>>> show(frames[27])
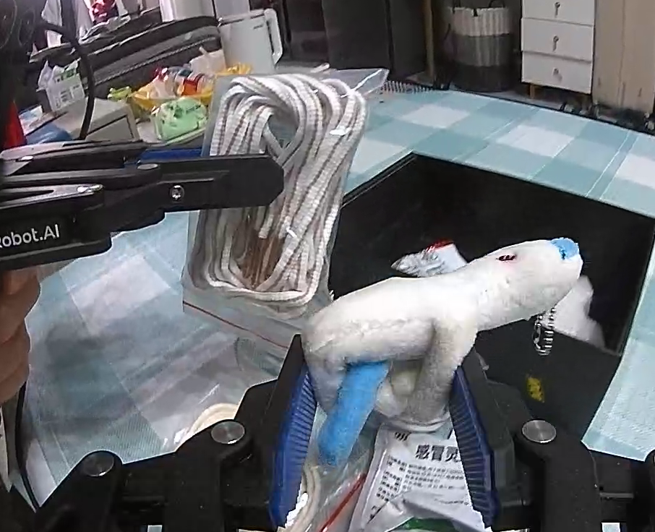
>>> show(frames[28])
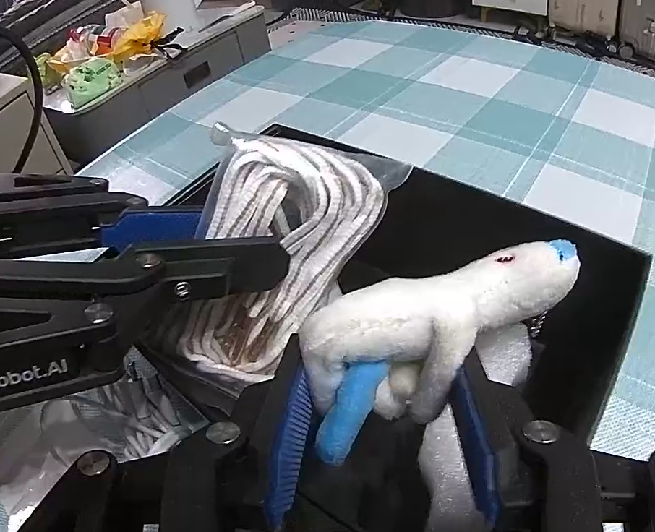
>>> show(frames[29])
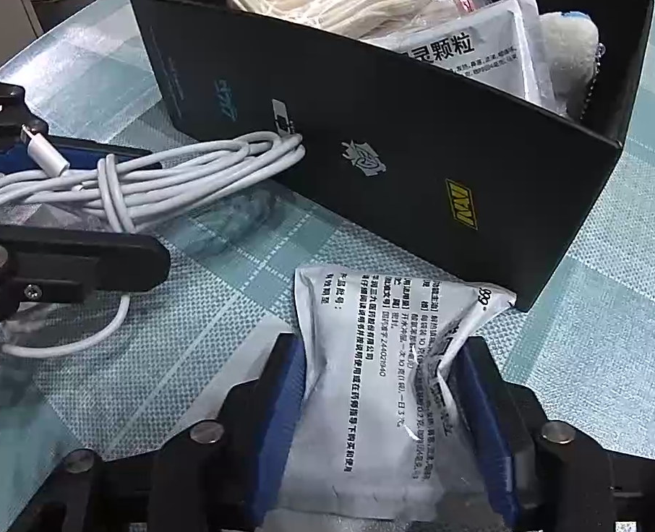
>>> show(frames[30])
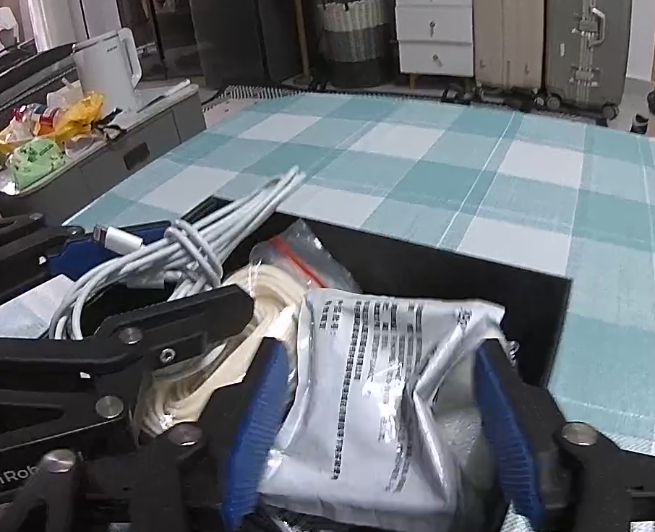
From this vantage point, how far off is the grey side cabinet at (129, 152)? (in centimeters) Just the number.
92.6
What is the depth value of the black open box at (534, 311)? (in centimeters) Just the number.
14.4
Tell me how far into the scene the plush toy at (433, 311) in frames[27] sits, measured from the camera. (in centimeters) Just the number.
10.6
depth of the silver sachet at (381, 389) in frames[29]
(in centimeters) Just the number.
11.5
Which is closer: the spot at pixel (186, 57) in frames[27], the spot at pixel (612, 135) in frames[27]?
spot at pixel (612, 135) in frames[27]
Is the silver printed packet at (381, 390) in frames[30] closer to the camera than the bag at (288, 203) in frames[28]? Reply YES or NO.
YES
